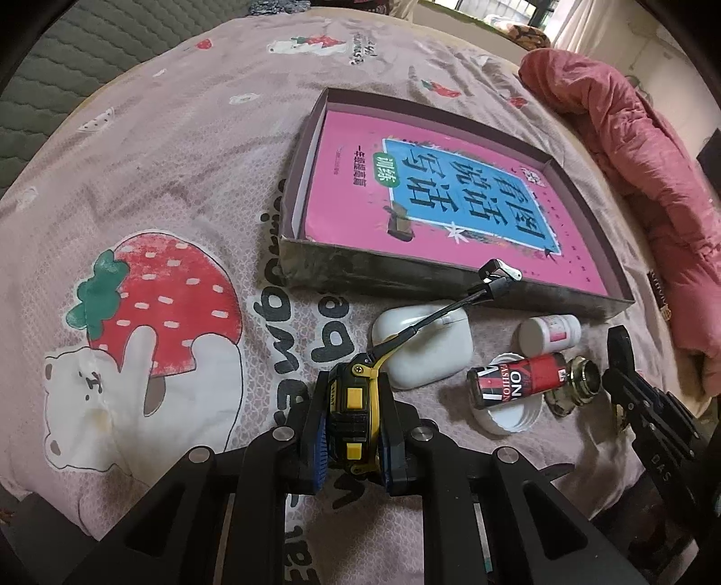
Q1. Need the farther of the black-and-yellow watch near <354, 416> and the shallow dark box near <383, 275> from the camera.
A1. The shallow dark box

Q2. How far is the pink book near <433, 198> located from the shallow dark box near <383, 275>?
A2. 10.2 centimetres

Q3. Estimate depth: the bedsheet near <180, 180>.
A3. 16.4 centimetres

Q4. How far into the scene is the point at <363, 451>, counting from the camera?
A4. 8.2 centimetres

